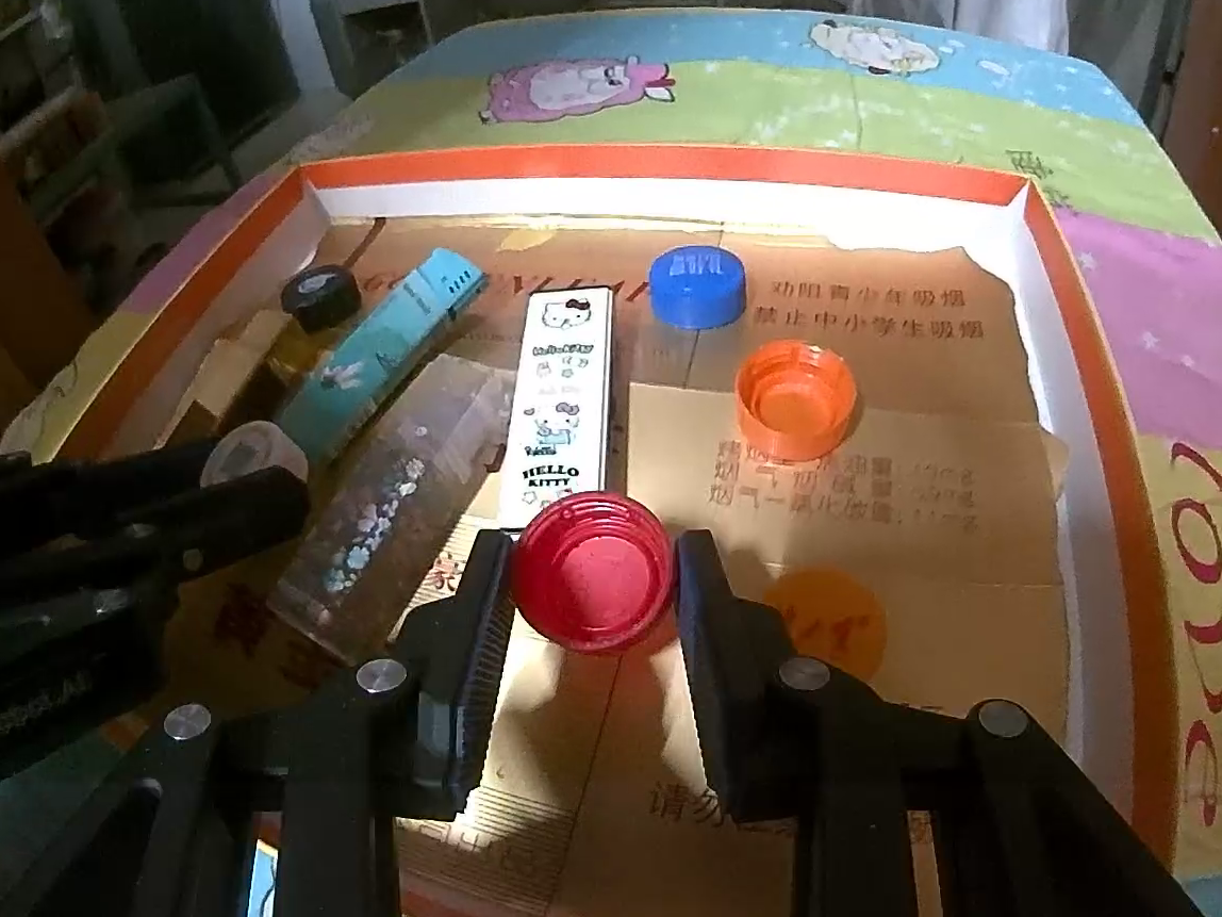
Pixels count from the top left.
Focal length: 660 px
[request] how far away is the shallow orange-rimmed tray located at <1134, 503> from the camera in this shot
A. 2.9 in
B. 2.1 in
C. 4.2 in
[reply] C. 4.2 in
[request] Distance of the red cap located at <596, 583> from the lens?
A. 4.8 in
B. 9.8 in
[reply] A. 4.8 in
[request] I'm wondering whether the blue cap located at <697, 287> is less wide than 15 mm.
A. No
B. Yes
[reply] A. No
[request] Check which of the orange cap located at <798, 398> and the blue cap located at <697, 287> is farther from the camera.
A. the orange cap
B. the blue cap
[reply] B. the blue cap
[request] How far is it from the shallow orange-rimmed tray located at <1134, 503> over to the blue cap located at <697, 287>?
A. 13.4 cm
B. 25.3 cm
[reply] A. 13.4 cm
